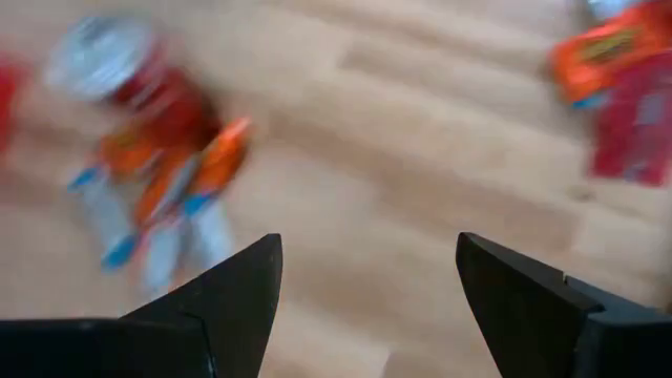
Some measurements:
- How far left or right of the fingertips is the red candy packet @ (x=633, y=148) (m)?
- Approximately 0.235 meters to the right.
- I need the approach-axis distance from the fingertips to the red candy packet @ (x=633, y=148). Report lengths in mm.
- 184 millimeters along the approach axis.
